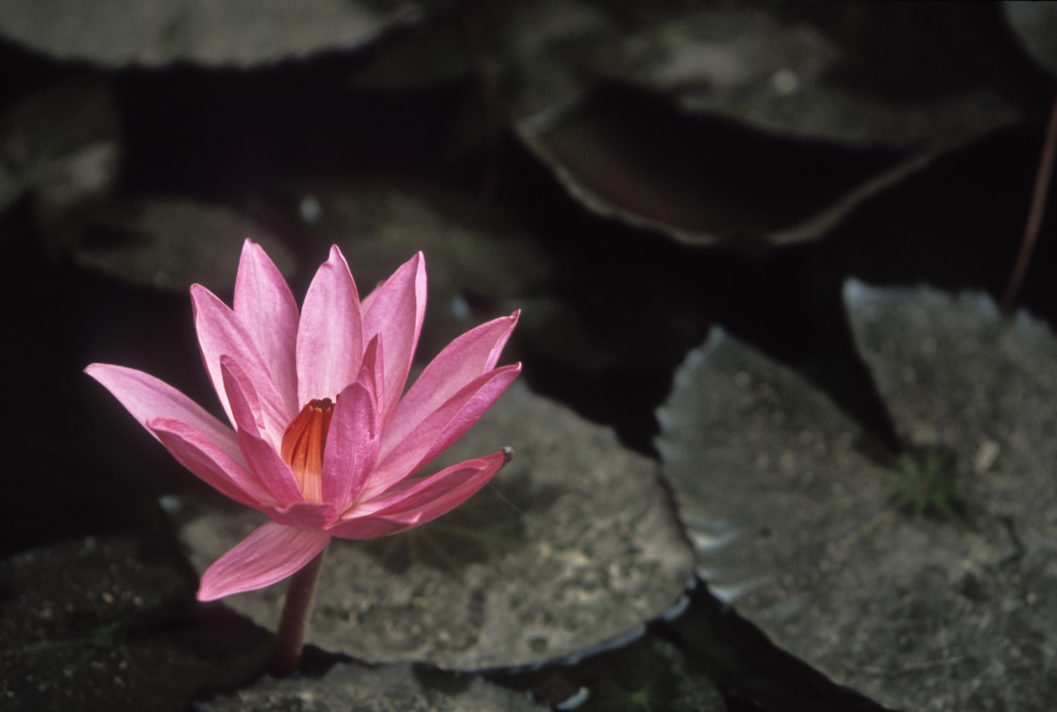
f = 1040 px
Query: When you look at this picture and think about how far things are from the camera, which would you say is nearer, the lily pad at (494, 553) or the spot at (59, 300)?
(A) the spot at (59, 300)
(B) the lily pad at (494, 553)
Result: (B) the lily pad at (494, 553)
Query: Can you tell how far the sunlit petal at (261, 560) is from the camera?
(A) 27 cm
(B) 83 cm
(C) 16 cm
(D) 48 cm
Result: (A) 27 cm
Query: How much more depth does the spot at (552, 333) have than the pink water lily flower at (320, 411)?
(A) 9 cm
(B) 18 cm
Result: (B) 18 cm
